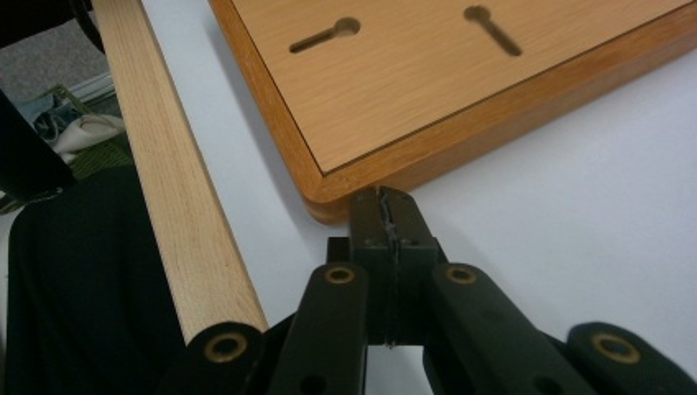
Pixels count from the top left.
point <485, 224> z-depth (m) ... 0.12
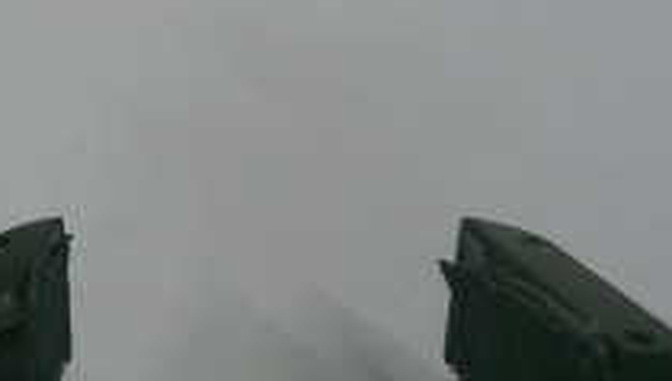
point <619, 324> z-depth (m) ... 0.07
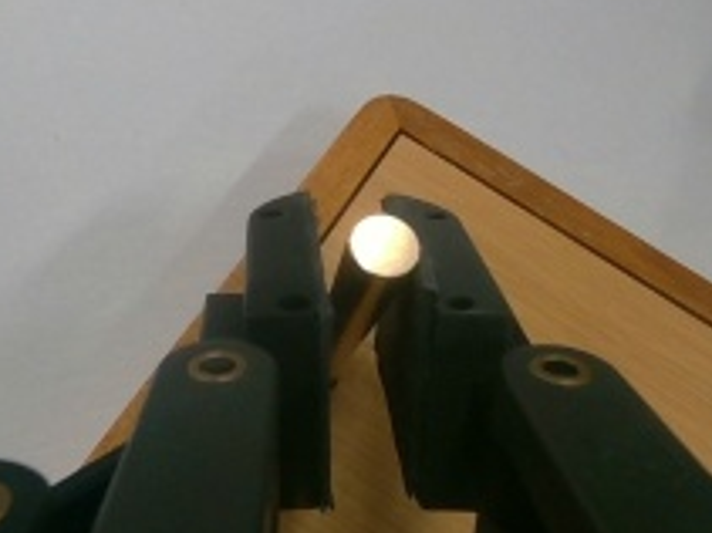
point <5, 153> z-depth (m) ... 0.13
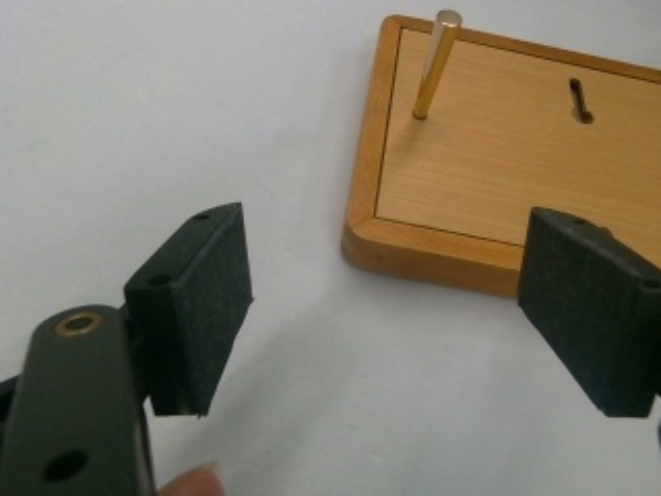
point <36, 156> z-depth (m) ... 0.17
